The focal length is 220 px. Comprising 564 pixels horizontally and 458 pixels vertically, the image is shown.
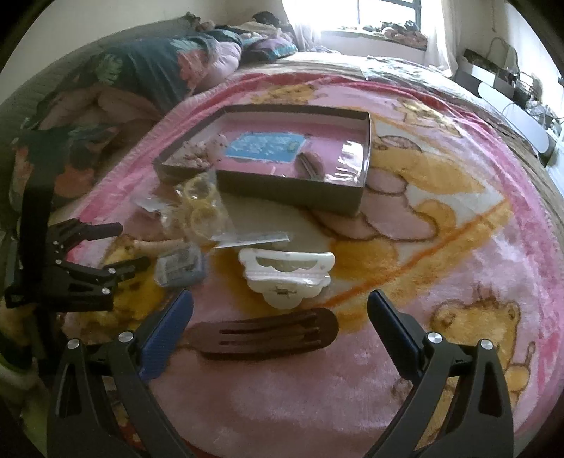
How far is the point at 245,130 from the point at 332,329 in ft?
1.212

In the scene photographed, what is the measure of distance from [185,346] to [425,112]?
2.217ft

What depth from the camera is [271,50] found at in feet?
3.122

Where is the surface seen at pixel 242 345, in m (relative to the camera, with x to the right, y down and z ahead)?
(-0.026, 0.081, 0.138)

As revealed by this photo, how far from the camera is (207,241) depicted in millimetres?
208

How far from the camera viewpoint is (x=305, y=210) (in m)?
0.237

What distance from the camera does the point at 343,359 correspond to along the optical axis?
13.5 centimetres

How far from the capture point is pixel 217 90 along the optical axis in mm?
554

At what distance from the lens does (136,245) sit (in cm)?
19.7

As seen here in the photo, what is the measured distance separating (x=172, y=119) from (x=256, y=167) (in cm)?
36.1

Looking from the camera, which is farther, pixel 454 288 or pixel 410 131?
pixel 410 131

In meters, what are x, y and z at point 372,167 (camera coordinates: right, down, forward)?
(0.131, -0.091, 0.278)

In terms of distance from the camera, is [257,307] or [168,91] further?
[168,91]

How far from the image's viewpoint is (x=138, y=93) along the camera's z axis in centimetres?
38.9

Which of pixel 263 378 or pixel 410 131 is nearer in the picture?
pixel 263 378

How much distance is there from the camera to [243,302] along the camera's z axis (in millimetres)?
171

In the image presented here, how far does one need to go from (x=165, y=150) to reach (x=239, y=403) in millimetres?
355
